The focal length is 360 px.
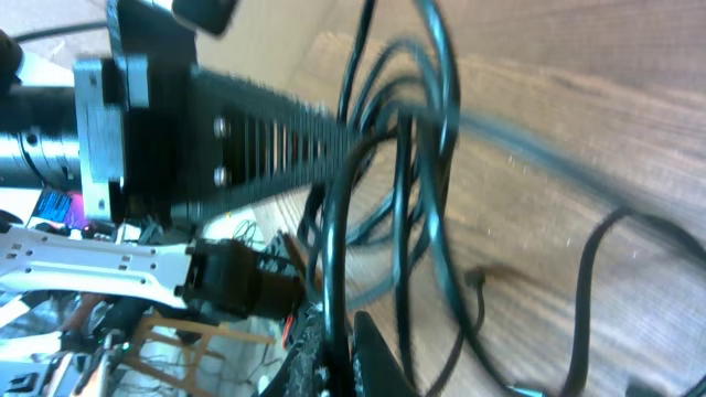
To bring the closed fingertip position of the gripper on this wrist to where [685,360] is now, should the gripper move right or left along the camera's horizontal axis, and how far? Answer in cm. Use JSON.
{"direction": "right", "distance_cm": 19.4}

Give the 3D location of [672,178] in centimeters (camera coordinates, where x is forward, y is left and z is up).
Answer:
(24.0, -21.9, 1.3)

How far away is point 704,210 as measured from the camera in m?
0.22

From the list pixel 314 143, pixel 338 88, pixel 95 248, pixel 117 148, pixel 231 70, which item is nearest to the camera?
pixel 117 148

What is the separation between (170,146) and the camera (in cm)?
14.6

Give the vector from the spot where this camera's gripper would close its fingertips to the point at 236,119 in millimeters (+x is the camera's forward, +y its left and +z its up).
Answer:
(54, 47, 67)

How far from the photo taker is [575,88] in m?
0.32

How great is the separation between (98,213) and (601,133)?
13.33 inches

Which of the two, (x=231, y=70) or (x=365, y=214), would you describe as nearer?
(x=365, y=214)

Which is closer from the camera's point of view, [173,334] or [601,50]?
[601,50]

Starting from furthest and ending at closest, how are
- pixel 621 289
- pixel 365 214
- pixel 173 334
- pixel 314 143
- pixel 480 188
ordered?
pixel 173 334, pixel 365 214, pixel 480 188, pixel 621 289, pixel 314 143

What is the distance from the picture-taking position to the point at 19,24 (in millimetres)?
717

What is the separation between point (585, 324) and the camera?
0.812 ft

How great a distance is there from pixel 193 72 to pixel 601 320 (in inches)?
11.32

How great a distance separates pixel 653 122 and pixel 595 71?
7.4cm

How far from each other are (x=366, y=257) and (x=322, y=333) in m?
0.38

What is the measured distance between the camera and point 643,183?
9.92 inches

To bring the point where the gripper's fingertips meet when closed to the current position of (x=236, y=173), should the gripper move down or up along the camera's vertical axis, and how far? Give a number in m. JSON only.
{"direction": "up", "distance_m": 0.045}

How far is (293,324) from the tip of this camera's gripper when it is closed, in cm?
39.8

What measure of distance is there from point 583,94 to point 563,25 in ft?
0.29

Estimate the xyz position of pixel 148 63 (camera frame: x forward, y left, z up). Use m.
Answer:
(0.128, 0.073, 0.048)

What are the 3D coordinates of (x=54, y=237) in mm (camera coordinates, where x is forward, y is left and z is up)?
(379, 315, -44)

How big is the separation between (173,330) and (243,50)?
1831mm

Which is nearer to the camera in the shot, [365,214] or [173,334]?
[365,214]

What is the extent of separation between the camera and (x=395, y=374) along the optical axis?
6.2 cm

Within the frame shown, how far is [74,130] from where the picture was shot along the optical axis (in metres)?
0.16

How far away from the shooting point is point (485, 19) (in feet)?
1.45
